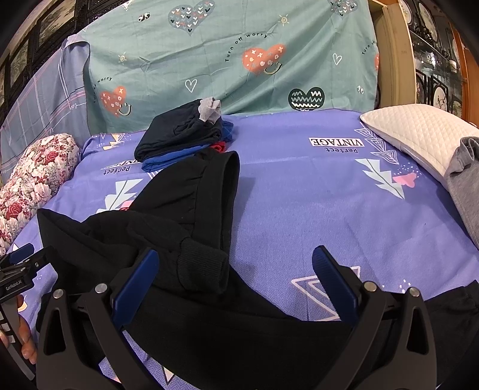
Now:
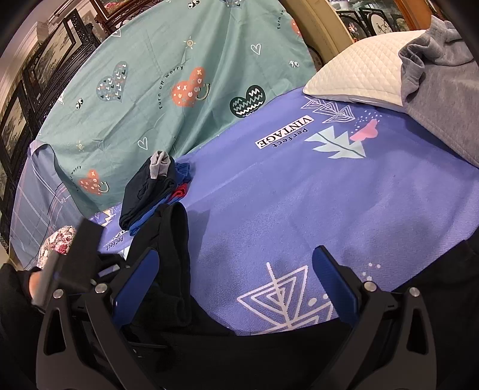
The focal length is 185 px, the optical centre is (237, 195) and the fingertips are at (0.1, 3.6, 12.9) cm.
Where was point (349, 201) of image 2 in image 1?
[391, 228]
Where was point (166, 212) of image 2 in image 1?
[219, 157]
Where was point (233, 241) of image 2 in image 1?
[286, 220]
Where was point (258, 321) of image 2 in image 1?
[317, 309]
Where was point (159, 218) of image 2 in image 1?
[204, 161]
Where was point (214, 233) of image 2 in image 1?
[262, 204]
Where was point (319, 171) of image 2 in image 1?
[369, 192]
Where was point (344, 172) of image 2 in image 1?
[388, 203]
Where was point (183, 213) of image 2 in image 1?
[237, 166]
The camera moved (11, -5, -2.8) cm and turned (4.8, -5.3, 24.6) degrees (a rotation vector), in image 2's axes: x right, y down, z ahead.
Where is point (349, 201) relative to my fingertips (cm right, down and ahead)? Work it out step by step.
Same point in image 1: (391, 228)
Lens distortion: too large to triangulate
Depth by eye ≈ 20.9 cm
Right of the camera ≈ 14.6 cm
Down from the camera ≈ 0.7 cm
From the fingertips = (right, down, depth) − fingertips = (14.6, 0.7, 20.9) − (0.1, 3.6, 12.9) = (14.5, -2.9, 8.0) cm
Between the fingers? no
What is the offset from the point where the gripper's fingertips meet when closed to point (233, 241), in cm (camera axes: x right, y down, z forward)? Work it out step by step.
Same point in image 1: (286, 220)
Lens distortion: small
With the camera's turn undone = (286, 220) rotated by (-4.8, 5.3, -24.6) degrees = (315, 209)
Parallax in x = 315 − 233 = 82 px
Pixels from centre = 315 − 237 = 78 px
Depth = (focal length × move right − pixels from centre × move ahead) / parallax = (185 × 11 − 78 × (-2.8)) / 82 = (2035 − (-218.4)) / 82 = 2253.4 / 82 = 27.5 cm
Right of the camera = (x − centre x) × depth / focal length = (233 − 237) × 27.5 / 185 = -0.6 cm
Down from the camera = (y − centre y) × depth / focal length = (241 − 195) × 27.5 / 185 = 6.8 cm
From the fingertips = (right, down, depth) − fingertips = (-0.6, 6.8, 27.5) − (0.1, 3.6, 12.9) = (-0.7, 3.2, 14.6) cm
Between the fingers? no
